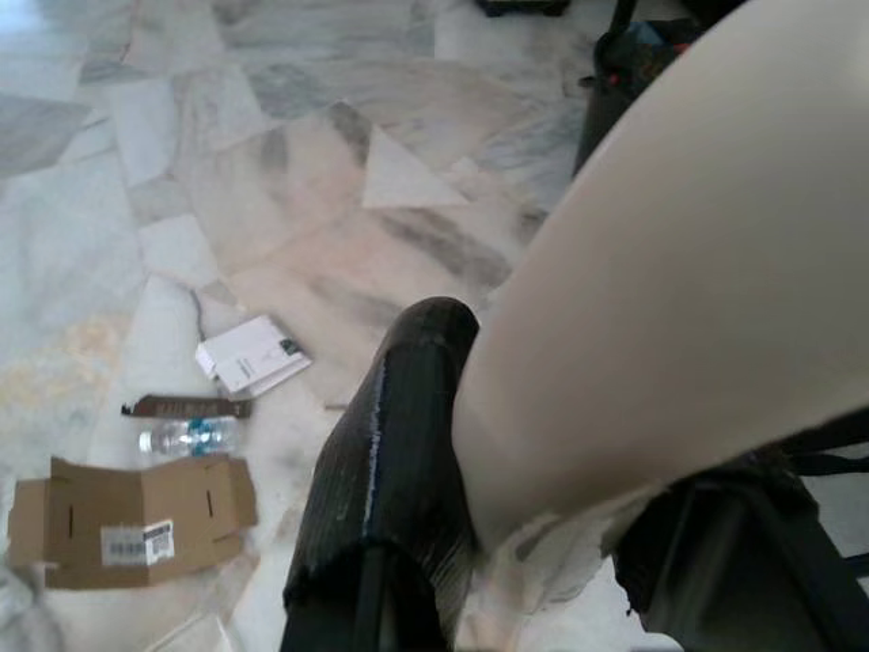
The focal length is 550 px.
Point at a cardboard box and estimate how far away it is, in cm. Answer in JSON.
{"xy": [110, 529], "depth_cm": 70.4}
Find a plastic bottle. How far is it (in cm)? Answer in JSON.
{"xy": [194, 438], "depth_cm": 79.0}
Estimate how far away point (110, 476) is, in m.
0.74
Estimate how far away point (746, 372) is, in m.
0.06
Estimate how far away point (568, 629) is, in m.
0.70
